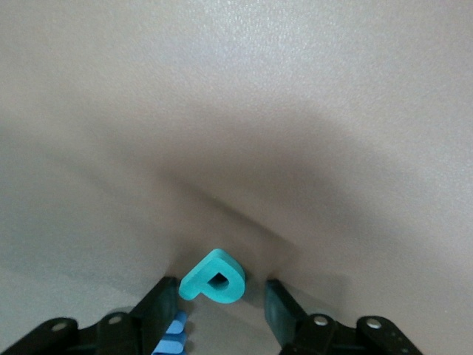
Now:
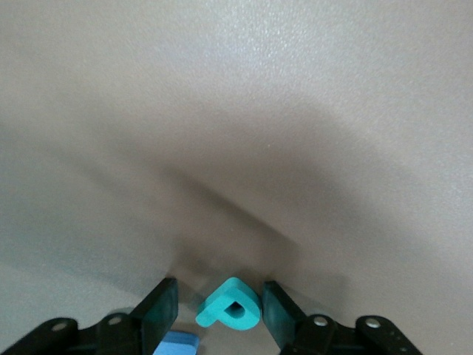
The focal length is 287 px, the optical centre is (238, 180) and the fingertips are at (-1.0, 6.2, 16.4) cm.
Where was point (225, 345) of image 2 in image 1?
[213, 321]
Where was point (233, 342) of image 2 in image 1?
[220, 319]
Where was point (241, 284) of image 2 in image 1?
[225, 254]
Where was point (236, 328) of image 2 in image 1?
[221, 301]
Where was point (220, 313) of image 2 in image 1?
[203, 285]
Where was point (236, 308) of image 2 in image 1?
[221, 281]
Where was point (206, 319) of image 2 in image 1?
[189, 291]
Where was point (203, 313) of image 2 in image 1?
[186, 285]
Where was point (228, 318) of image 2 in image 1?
[212, 290]
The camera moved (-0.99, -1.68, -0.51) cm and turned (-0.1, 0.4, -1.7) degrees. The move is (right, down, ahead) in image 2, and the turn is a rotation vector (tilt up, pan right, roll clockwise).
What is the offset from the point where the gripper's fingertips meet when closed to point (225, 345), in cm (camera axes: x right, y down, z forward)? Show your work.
Same point in image 1: (213, 321)
Lens distortion: small
Without the rotation = (213, 321) rotated by (0.1, -0.4, 1.7) degrees = (207, 320)
Disparity in y = 320 - 345 = -25 px
Pixels from centre = 320 - 180 = 140 px
Depth = (focal length × move down - pixels from centre × move ahead) / disparity = (287 × (-1.68) - 140 × (-0.51)) / (-25) = (-482.16 - (-71.4)) / (-25) = -410.76 / (-25) = 16.4 cm
Right of the camera = (x - centre x) × depth / focal length = (225 - 238) × 16.4 / 287 = -0.7 cm
Down from the camera = (y - centre y) × depth / focal length = (345 - 180) × 16.4 / 287 = 9.4 cm
From the fingertips = (right, down, depth) - fingertips = (-0.7, 9.4, 16.4) - (-1.0, 6.2, 16.4) = (0.3, 3.2, 0.0) cm
Is that point where the fingertips would close? no
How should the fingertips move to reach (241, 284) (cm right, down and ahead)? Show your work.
Same point in image 1: (225, 254)
Lens distortion: small
Without the rotation = (225, 254) rotated by (0.1, -0.4, 1.7) degrees = (221, 253)
Disparity in y = 253 - 284 = -31 px
Pixels from centre = 253 - 180 = 73 px
Depth = (focal length × move down - pixels from centre × move ahead) / disparity = (287 × (-1.68) - 73 × (-0.51)) / (-31) = (-482.16 - (-37.23)) / (-31) = -444.93 / (-31) = 14.4 cm
Right of the camera = (x - centre x) × depth / focal length = (241 - 238) × 14.4 / 287 = 0.2 cm
Down from the camera = (y - centre y) × depth / focal length = (284 - 180) × 14.4 / 287 = 5.2 cm
From the fingertips = (right, down, depth) - fingertips = (0.2, 5.2, 14.4) - (-1.0, 6.2, 16.4) = (1.2, -1.0, -2.0) cm
Is that point where the fingertips would close? maybe
